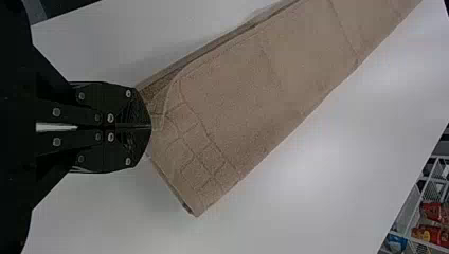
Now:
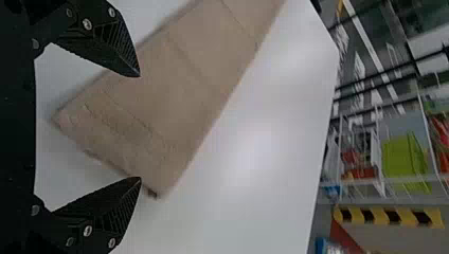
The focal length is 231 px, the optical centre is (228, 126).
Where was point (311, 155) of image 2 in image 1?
[386, 208]
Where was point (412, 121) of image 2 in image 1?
out of view
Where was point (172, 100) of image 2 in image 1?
[239, 109]
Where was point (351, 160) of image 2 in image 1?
[433, 216]
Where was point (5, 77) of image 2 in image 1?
on the gripper
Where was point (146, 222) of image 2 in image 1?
[175, 235]
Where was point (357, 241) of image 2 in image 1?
out of view
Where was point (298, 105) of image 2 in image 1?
[387, 144]
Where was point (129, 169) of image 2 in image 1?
[174, 176]
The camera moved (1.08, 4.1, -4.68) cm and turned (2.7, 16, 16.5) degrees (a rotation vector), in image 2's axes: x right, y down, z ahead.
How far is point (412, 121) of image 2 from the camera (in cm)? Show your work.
Match in image 1: out of view, so can't triangulate
Depth ≈ 201.5 cm
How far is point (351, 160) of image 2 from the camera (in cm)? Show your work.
Match in image 1: (433, 216)
Lens distortion: small
With the camera's turn undone = (433, 216) rotated by (-2.7, -16, -16.5) degrees = (355, 167)
Shift in y = 167 - 160 = 7 px, too small to triangulate
Depth ≈ 169.5 cm
